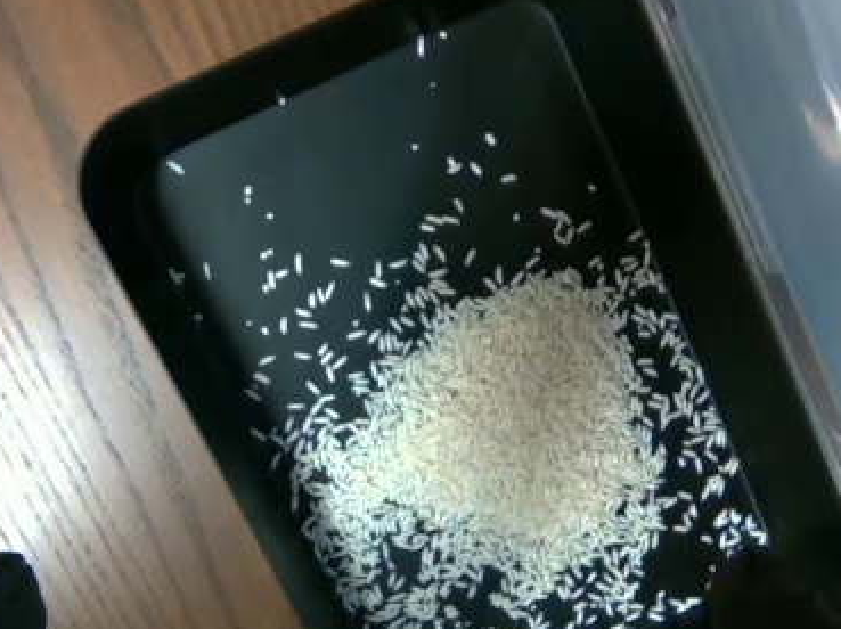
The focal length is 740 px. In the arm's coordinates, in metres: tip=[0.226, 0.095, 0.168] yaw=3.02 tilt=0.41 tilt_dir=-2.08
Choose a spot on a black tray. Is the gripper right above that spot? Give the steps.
Black tray: pixel (536, 5)
Going straight down, the gripper lands at: (291, 385)
Gap right in the image ≈ 0.087 m
Gap up in the image ≈ 0.137 m
Image right, in the arm's axes = (cos(yaw), sin(yaw)) = (cos(3.02), sin(3.02)) = (-0.993, 0.121)
Image up, in the arm's axes = (-sin(yaw), cos(yaw)) = (-0.121, -0.993)
Move = gap right · image right + gap up · image up = 0.087 · (-0.993, 0.121) + 0.137 · (-0.121, -0.993) = (-0.103, -0.126) m
New position = tip + move = (0.226, 0.095) + (-0.103, -0.126) = (0.123, -0.031) m
Distance to move = √((-0.103)² + (-0.126)²) = 0.163 m
Lined up (within 0.02 m)? 0.163 ≥ 0.02, so no
